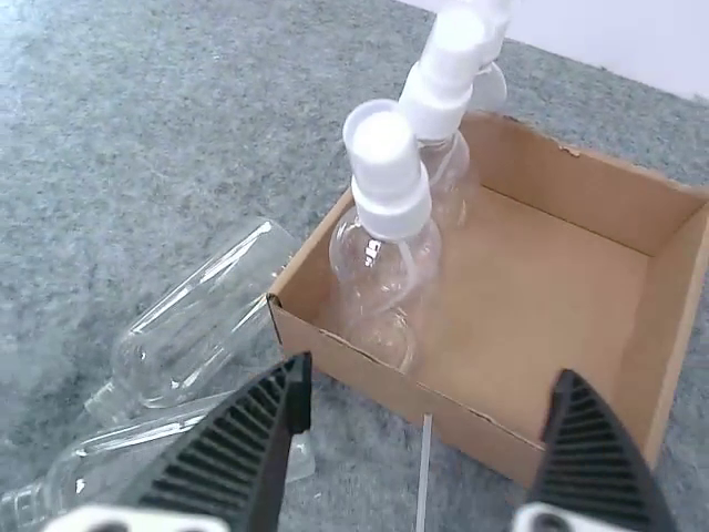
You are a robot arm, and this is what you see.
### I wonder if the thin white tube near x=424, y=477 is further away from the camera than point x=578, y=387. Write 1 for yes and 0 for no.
1

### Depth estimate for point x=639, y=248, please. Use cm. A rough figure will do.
Point x=639, y=248 appears at a camera distance of 28 centimetres.

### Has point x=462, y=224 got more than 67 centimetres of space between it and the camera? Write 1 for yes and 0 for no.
0

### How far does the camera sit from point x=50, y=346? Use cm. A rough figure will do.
In camera coordinates, point x=50, y=346 has a depth of 24 centimetres.

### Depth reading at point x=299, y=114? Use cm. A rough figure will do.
Point x=299, y=114 has a depth from the camera of 34 centimetres.

